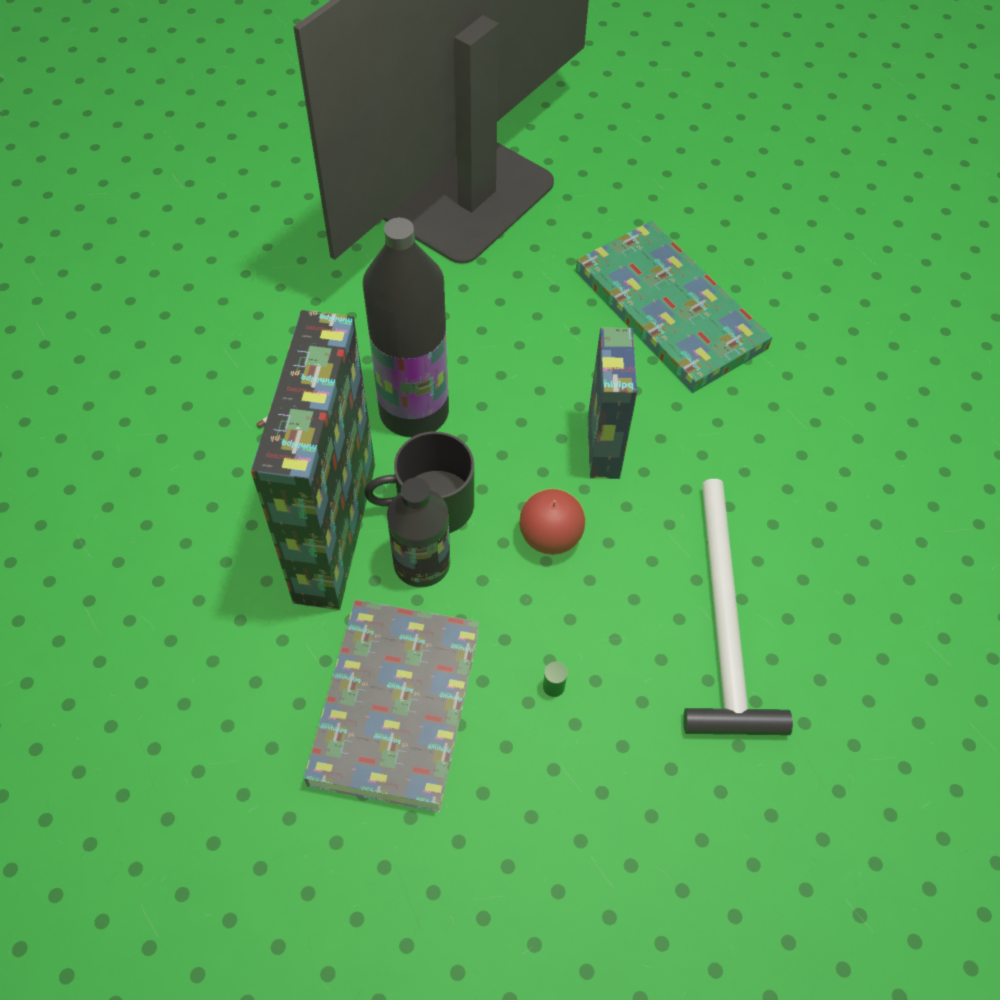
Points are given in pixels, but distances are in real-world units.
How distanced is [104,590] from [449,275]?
611 mm

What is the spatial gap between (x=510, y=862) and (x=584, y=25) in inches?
45.00

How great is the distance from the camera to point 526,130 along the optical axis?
1.675m

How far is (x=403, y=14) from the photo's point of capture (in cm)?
124.8

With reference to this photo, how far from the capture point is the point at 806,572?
1.295 meters

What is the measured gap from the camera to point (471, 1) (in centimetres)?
133.9

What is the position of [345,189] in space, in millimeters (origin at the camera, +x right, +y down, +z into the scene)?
(-185, -371, 1342)

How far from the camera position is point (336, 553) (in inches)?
47.10

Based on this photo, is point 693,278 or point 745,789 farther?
point 693,278

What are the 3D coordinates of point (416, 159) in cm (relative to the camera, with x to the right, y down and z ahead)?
(-10.6, -43.4, 143.1)

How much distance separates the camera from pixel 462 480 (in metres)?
1.348

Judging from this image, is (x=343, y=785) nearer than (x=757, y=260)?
Yes

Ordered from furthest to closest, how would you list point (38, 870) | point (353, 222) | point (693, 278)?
point (693, 278), point (353, 222), point (38, 870)

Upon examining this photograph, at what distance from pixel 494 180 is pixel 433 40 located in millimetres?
278

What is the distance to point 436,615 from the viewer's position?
122.8 cm

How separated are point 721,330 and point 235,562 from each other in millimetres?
675

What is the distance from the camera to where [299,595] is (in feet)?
4.073
